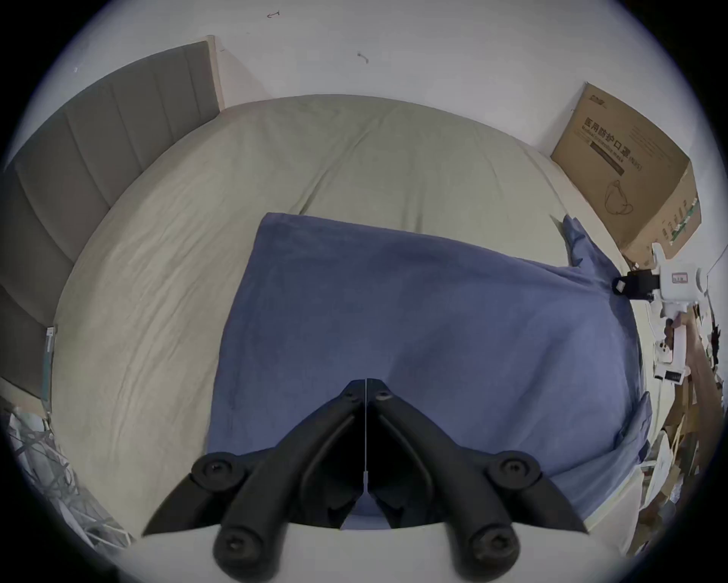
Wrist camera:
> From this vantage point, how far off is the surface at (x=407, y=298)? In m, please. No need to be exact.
About 0.18 metres from the camera.
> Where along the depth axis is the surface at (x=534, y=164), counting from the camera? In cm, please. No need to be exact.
Somewhere near 45 centimetres.
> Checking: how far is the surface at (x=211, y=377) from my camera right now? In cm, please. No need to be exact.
It's roughly 13 centimetres from the lens.
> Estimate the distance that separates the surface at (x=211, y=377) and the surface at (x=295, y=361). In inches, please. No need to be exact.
It comes to 3 inches.
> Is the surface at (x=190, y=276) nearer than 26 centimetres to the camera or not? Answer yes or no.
yes
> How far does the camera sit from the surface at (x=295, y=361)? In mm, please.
That's 148 millimetres.
